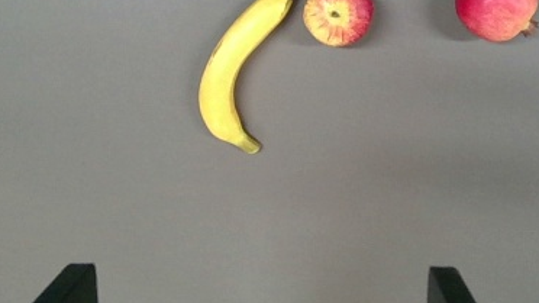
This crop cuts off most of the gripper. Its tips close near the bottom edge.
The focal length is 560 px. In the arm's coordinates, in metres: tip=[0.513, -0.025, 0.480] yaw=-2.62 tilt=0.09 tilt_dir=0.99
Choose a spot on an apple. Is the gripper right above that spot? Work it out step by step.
Apple: at (338, 12)
Going straight down, the gripper lands at: (321, 82)
Error right in the image ≈ 0.020 m
Error up in the image ≈ 0.081 m
Image right, in the arm's axes = (cos(yaw), sin(yaw)) = (cos(-2.62), sin(-2.62)) = (-0.867, -0.498)
Image up, in the arm's axes = (-sin(yaw), cos(yaw)) = (0.498, -0.867)
Move = error right · image right + error up · image up = 0.020 · (-0.867, -0.498) + 0.081 · (0.498, -0.867) = (0.023, -0.080) m
Goal = tip + move = (0.513, -0.025) + (0.023, -0.080) = (0.536, -0.105) m
Length of the move = √(0.023² + (-0.080)²) = 0.083 m
Lined up (within 0.02 m)? 0.083 ≥ 0.02, so no
